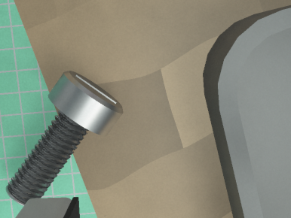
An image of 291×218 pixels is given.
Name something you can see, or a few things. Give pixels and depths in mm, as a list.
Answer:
- bolt [64, 133]: 214 mm

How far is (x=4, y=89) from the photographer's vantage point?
0.23m

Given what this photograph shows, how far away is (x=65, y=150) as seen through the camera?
0.711ft

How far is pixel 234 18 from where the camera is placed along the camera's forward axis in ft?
0.75

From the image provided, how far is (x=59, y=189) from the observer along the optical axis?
24.1 cm

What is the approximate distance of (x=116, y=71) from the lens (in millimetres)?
232

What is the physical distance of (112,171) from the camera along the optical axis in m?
0.24

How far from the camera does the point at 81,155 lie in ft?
0.78
